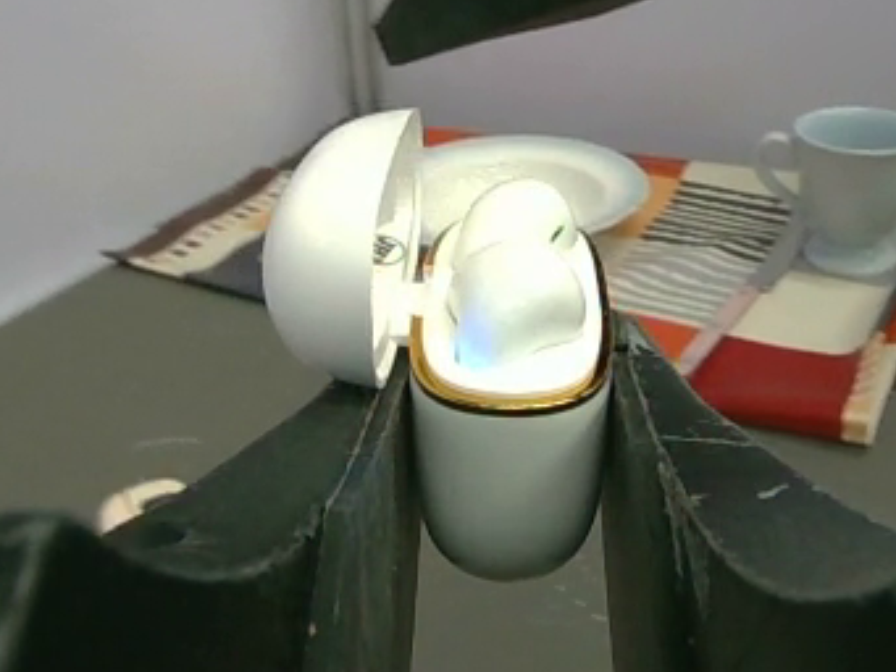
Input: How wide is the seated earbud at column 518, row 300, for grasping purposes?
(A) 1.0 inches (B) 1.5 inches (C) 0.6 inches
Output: C
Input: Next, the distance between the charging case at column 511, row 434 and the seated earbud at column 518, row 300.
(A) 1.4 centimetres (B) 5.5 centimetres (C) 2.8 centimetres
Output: A
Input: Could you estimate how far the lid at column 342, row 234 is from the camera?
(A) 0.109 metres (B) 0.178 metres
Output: A
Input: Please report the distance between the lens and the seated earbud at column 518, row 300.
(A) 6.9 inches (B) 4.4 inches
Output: B
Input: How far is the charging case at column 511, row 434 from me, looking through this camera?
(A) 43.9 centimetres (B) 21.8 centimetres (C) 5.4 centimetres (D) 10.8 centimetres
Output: D
